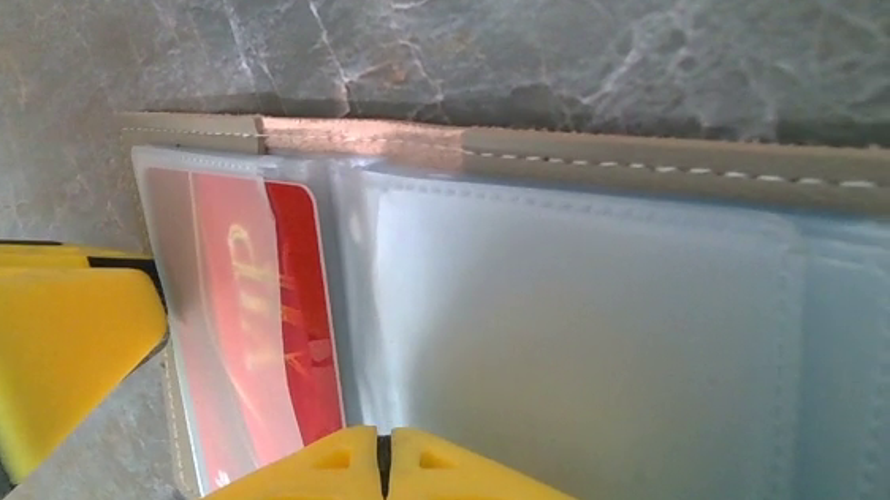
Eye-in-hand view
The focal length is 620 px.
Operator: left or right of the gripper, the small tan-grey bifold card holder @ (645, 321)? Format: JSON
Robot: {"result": "right"}
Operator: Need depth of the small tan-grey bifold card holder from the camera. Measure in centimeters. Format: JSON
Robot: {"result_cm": 6.7}
